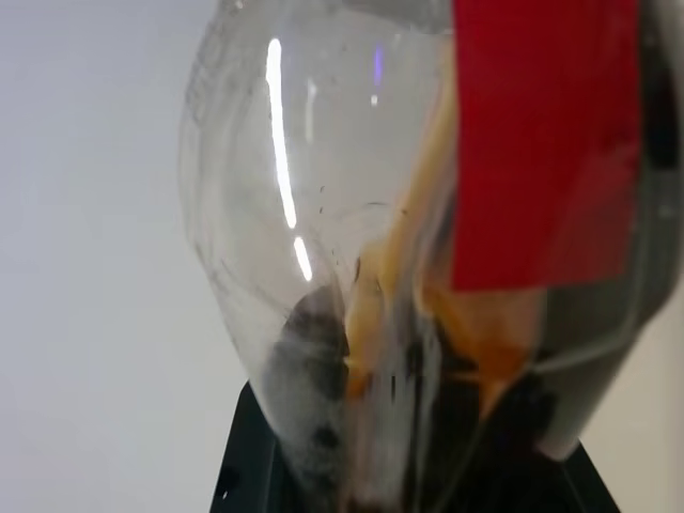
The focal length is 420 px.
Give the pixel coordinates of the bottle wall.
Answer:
(320, 267)

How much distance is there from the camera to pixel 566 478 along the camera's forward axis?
0.067m

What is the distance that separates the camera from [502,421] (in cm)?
6.1

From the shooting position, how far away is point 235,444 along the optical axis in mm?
68
